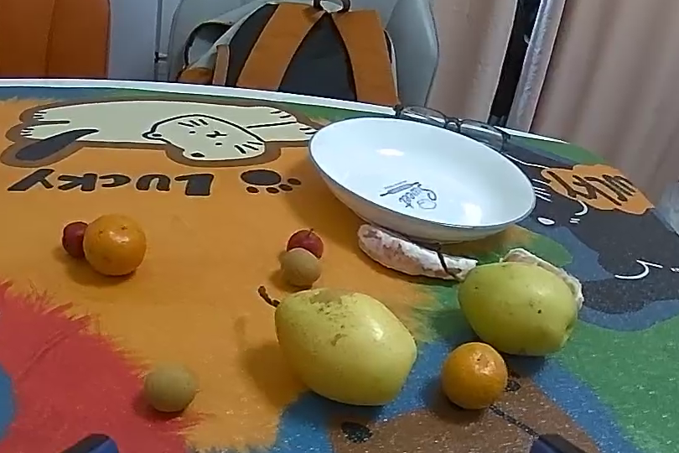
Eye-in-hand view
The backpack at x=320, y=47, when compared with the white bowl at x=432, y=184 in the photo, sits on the left.
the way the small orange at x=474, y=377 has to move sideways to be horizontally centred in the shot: left.
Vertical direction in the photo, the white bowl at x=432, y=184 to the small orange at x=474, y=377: down.
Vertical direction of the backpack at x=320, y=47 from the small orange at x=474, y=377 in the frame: up
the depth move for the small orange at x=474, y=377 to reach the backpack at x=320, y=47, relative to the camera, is farther
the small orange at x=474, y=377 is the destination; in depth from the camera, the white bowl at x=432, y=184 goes closer
